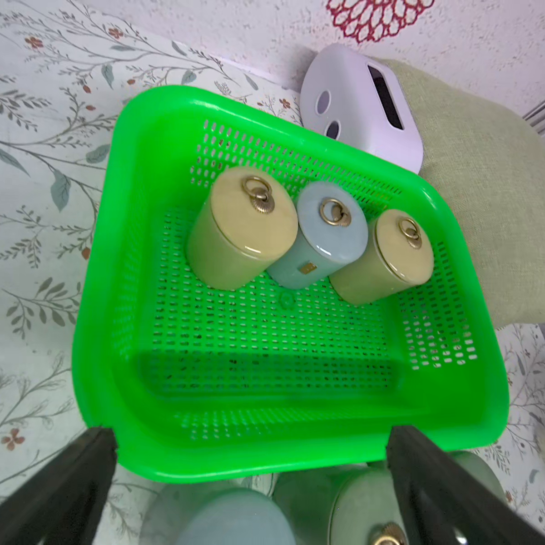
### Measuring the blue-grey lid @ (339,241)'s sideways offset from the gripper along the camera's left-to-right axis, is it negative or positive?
Positive.

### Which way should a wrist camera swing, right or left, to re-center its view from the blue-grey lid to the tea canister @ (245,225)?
Left.

